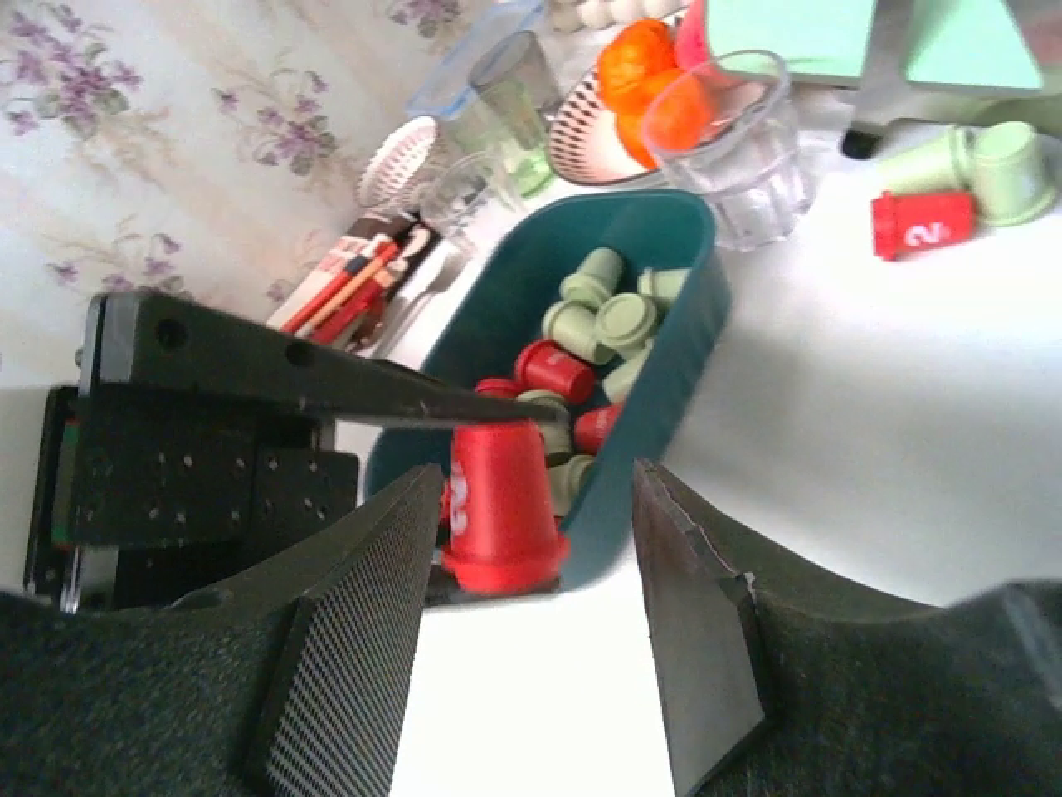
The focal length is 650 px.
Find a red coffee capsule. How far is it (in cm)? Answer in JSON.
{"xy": [506, 548], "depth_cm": 17.5}
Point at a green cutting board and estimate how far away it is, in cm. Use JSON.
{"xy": [968, 42], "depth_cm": 30.7}
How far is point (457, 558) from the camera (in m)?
0.178
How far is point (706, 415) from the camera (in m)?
0.357
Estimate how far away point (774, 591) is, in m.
0.074
